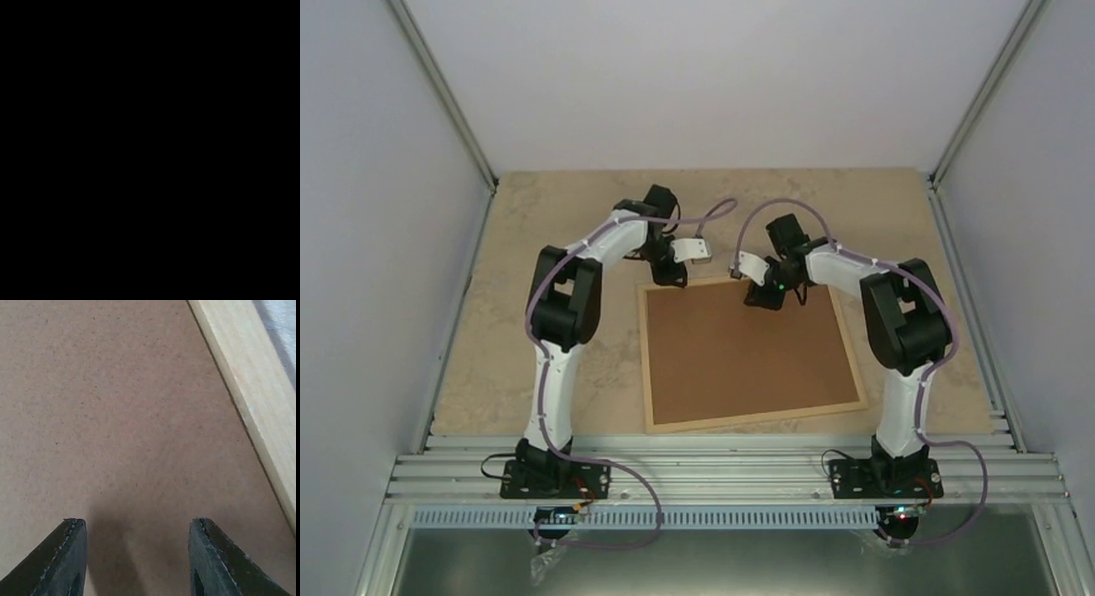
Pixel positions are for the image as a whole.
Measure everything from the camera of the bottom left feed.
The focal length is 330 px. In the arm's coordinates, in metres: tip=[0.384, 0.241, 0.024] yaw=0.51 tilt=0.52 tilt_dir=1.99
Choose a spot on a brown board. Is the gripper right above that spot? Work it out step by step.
Brown board: pixel (36, 391)
Spot straight below the gripper: (137, 529)
Gap right in the picture ≈ -0.032 m
Gap up in the picture ≈ 0.044 m
Picture right, in the arm's axes = (cos(yaw), sin(yaw)) = (cos(0.51), sin(0.51)) = (0.873, 0.488)
Picture up, in the arm's axes = (-sin(yaw), cos(yaw)) = (-0.488, 0.873)
Move = gap right × picture right + gap up × picture up = -0.032 × (0.873, 0.488) + 0.044 × (-0.488, 0.873) = (-0.049, 0.023) m
Goal = tip + move = (0.384, 0.241) + (-0.049, 0.023) = (0.335, 0.264) m
Distance to move = √((-0.049)² + 0.023²) = 0.054 m
Lined up (within 0.02 m)? 0.054 ≥ 0.02, so no
